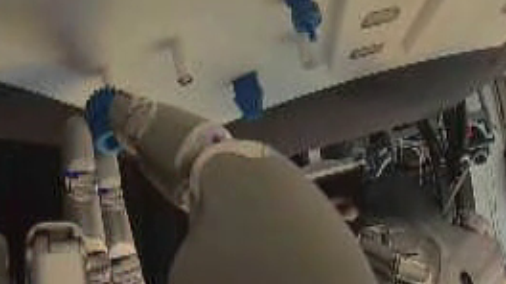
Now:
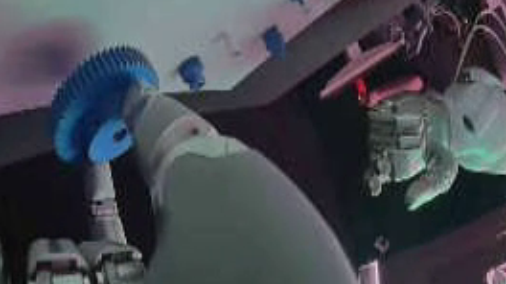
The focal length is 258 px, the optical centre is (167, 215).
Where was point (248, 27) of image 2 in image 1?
[217, 54]
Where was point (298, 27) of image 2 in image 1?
[280, 96]
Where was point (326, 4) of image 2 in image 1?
[326, 79]
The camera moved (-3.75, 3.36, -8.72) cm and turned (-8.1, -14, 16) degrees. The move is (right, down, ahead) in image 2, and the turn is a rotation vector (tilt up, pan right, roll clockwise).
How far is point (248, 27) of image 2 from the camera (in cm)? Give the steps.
In image 1: (217, 54)
Lens distortion: too large to triangulate
Depth by eye ≈ 20.6 cm
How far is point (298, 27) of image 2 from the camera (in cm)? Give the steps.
In image 1: (280, 96)
Lens distortion: too large to triangulate
Depth by eye ≈ 25.5 cm
